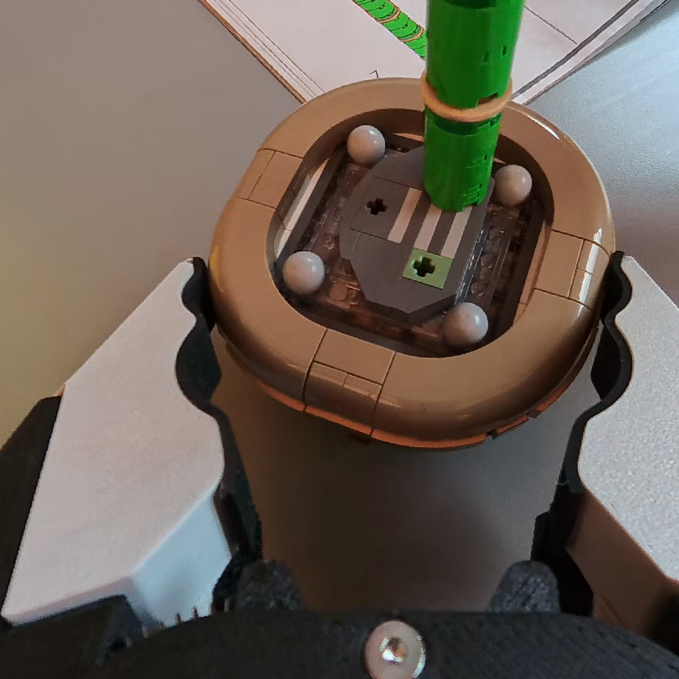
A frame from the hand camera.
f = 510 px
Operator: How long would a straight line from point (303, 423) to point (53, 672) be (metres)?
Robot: Somewhere around 0.105 metres.
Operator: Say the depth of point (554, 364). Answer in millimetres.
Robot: Depth: 105 millimetres.
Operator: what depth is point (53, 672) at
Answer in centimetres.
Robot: 6.0 centimetres from the camera.
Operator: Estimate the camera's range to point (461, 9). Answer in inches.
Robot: That's 2.8 inches.
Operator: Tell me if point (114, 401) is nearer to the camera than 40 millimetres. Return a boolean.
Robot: false
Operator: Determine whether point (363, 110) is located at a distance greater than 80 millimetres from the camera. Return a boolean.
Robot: true
